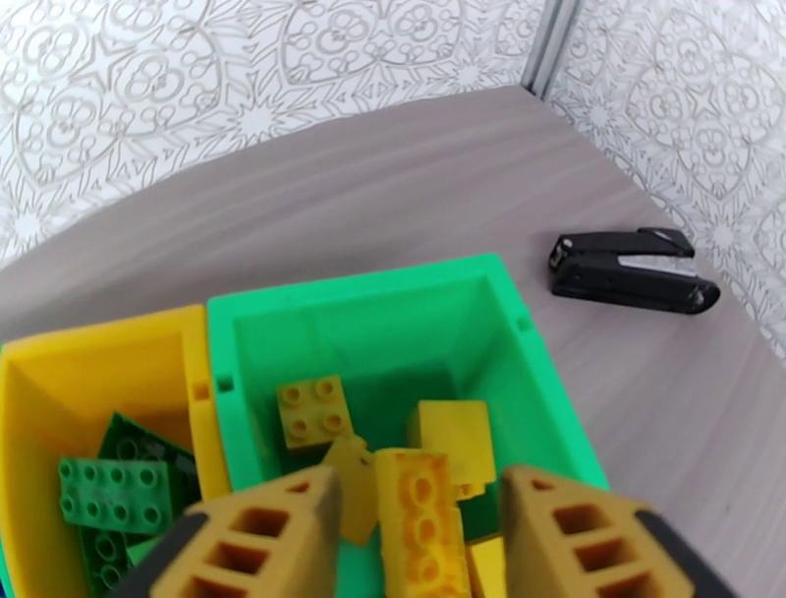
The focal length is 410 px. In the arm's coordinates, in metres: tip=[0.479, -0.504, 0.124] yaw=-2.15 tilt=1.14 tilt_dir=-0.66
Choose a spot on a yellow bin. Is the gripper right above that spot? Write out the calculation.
Yellow bin: pixel (140, 368)
Spot straight below the gripper: (389, 513)
Gap right in the picture ≈ -0.110 m
Gap up in the picture ≈ 0.042 m
Picture right, in the arm's axes = (cos(yaw), sin(yaw)) = (cos(-2.15), sin(-2.15)) = (-0.547, -0.837)
Picture up, in the arm's axes = (-sin(yaw), cos(yaw)) = (0.837, -0.547)
Move = gap right * picture right + gap up * picture up = -0.110 * (-0.547, -0.837) + 0.042 * (0.837, -0.547) = (0.095, 0.069) m
Target = tip + move = (0.479, -0.504) + (0.095, 0.069) = (0.574, -0.435) m
Length of the move = sqrt(0.095^2 + 0.069^2) = 0.117 m
Lined up (within 0.02 m)? 0.117 >= 0.02, so no
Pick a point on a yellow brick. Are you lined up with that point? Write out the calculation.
Yellow brick: pixel (348, 455)
Spot straight below the gripper: (389, 513)
Gap right in the picture ≈ -0.017 m
Gap up in the picture ≈ 0.025 m
Picture right, in the arm's axes = (cos(yaw), sin(yaw)) = (cos(-2.15), sin(-2.15)) = (-0.547, -0.837)
Picture up, in the arm's axes = (-sin(yaw), cos(yaw)) = (0.837, -0.547)
Move = gap right * picture right + gap up * picture up = -0.017 * (-0.547, -0.837) + 0.025 * (0.837, -0.547) = (0.030, 0.001) m
Target = tip + move = (0.479, -0.504) + (0.030, 0.001) = (0.509, -0.503) m
Length of the move = sqrt(0.030^2 + 0.001^2) = 0.030 m
Lined up (within 0.02 m)? 0.030 >= 0.02, so no
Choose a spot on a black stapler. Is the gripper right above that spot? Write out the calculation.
Black stapler: pixel (643, 269)
Spot straight below the gripper: (389, 513)
Gap right in the picture ≈ 0.170 m
Gap up in the picture ≈ 0.144 m
Picture right, in the arm's axes = (cos(yaw), sin(yaw)) = (cos(-2.15), sin(-2.15)) = (-0.547, -0.837)
Picture up, in the arm's axes = (-sin(yaw), cos(yaw)) = (0.837, -0.547)
Move = gap right * picture right + gap up * picture up = 0.170 * (-0.547, -0.837) + 0.144 * (0.837, -0.547) = (0.028, -0.221) m
Target = tip + move = (0.479, -0.504) + (0.028, -0.221) = (0.507, -0.725) m
Length of the move = sqrt(0.028^2 + (-0.221)^2) = 0.223 m
Lined up (within 0.02 m)? 0.223 >= 0.02, so no
